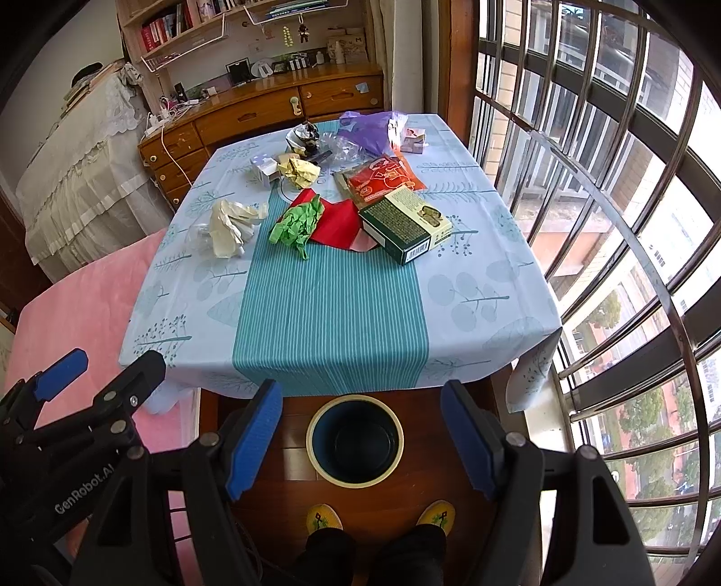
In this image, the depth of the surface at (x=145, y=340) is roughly 322 millimetres.
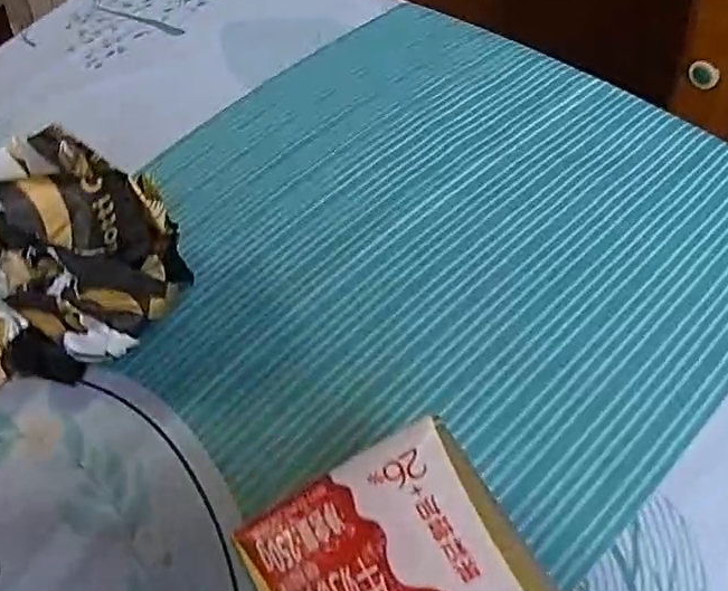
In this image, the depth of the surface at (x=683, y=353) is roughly 184 millimetres.
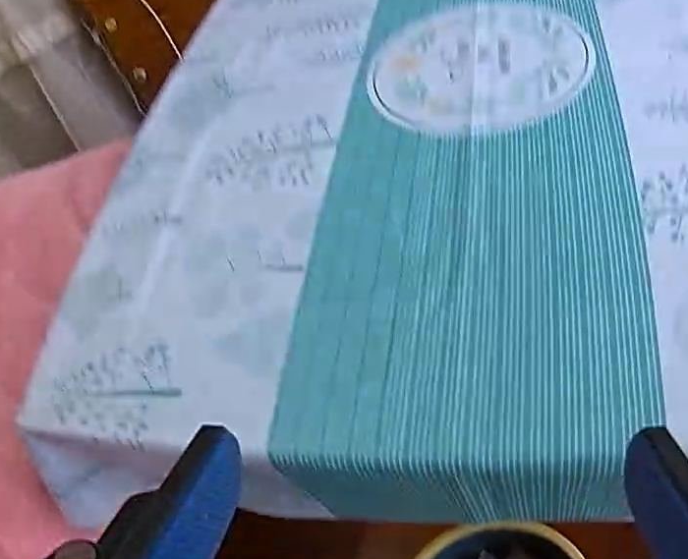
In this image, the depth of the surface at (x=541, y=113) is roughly 433 millimetres.
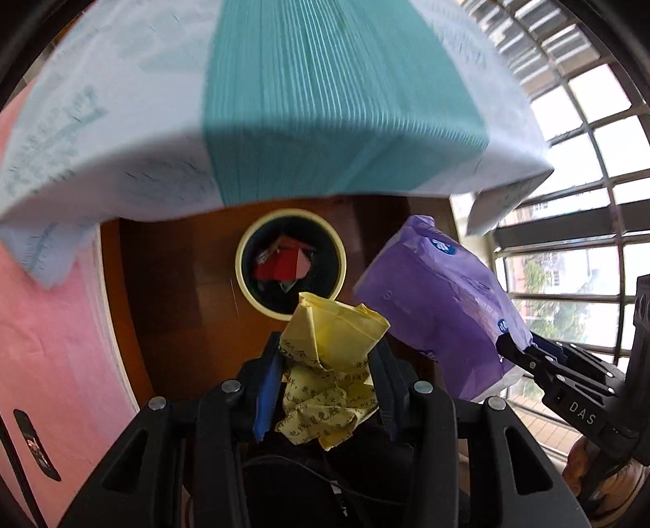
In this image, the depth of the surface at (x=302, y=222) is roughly 583 millimetres.
